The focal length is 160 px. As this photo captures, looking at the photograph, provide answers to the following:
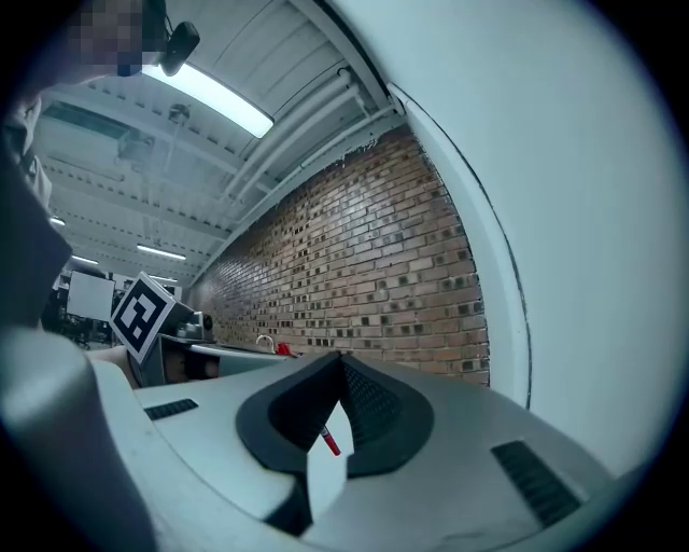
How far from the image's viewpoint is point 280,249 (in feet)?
5.152

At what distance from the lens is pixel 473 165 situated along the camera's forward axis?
331mm

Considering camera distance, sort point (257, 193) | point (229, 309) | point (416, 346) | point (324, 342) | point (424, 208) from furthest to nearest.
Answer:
point (257, 193) → point (229, 309) → point (324, 342) → point (424, 208) → point (416, 346)

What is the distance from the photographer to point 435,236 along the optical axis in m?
0.768

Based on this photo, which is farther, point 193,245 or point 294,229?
point 193,245

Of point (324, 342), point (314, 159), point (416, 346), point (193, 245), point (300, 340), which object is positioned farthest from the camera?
point (193, 245)

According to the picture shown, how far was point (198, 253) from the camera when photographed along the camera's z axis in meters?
3.624

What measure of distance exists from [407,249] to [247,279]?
1.896 meters

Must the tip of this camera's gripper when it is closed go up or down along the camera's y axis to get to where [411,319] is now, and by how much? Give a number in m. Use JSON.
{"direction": "down", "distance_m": 0.169}

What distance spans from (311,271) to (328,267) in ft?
0.557

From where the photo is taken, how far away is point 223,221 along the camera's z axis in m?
2.878

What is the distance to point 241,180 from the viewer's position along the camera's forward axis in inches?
71.69

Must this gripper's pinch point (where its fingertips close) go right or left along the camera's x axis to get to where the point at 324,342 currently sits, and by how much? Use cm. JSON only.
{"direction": "left", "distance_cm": 11.7}

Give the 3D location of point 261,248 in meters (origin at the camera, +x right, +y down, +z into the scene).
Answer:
(-1.005, -0.315, 1.846)

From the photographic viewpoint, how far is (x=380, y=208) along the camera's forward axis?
992 millimetres

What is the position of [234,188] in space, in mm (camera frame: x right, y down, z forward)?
(-1551, -1223, 1895)

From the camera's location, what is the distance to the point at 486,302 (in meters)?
0.546

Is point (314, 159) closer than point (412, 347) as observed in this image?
No

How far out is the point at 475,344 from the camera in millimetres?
566

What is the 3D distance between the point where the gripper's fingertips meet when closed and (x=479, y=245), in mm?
672

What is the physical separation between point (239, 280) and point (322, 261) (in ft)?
5.056

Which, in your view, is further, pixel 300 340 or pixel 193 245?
pixel 193 245

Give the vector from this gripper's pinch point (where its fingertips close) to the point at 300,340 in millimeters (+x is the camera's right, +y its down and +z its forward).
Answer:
(-309, 433, 1030)

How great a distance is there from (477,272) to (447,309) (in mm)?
224

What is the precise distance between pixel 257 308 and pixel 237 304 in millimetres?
602

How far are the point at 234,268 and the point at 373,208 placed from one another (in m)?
2.296

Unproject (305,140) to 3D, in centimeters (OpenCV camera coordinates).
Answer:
(-46.2, -160.9, 161.1)
